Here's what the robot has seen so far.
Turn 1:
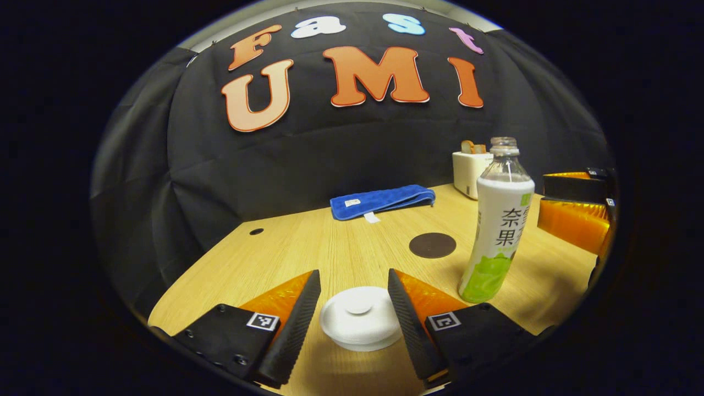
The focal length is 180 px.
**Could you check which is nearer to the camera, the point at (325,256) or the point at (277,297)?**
the point at (277,297)

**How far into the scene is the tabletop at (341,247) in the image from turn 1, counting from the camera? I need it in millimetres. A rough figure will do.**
407 mm

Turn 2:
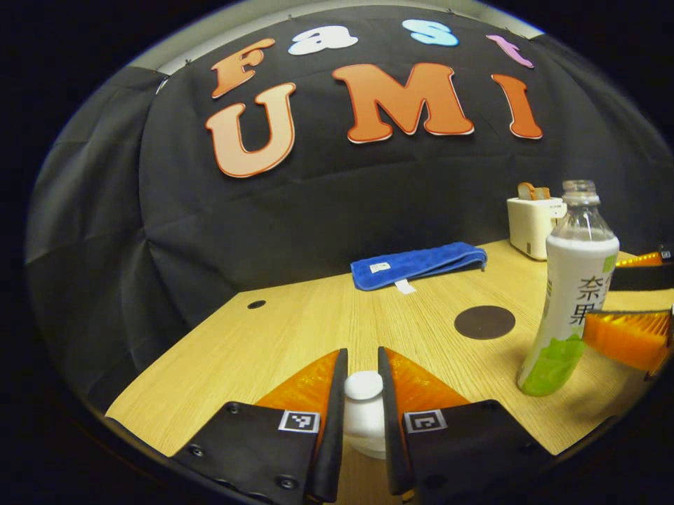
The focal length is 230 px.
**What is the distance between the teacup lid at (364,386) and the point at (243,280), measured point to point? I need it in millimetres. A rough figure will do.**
703 mm

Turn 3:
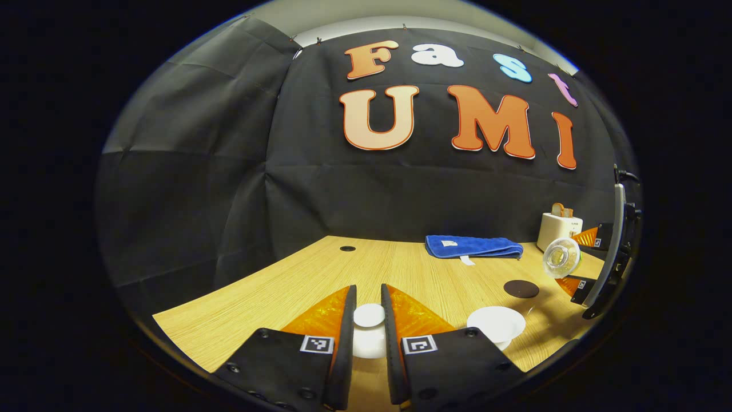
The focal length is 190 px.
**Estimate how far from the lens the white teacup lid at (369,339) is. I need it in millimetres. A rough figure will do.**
80 mm

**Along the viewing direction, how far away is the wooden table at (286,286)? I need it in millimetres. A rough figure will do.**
335 mm

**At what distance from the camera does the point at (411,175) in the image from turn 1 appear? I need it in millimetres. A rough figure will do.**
653 mm

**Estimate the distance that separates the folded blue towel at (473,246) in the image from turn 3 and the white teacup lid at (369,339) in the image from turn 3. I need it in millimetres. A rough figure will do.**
604 mm

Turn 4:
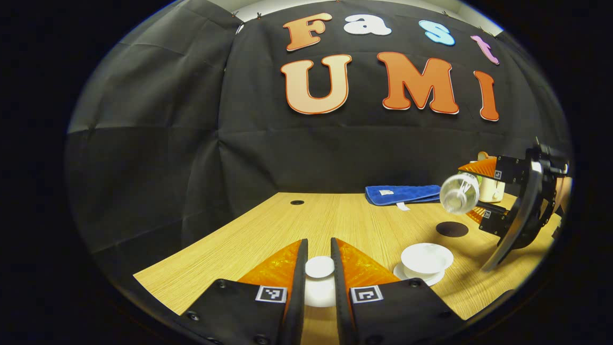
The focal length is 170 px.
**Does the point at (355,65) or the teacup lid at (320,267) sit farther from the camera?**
the point at (355,65)

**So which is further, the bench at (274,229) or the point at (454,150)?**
the point at (454,150)

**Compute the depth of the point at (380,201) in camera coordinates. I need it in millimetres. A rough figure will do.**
604 mm

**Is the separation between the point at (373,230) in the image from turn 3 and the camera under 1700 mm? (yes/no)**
yes

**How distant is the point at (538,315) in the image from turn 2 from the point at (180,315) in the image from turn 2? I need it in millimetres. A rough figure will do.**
1002 mm

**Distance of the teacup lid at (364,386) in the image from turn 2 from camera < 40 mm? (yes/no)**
no

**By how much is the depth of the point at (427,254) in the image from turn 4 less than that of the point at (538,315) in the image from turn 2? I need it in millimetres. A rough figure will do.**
39 mm

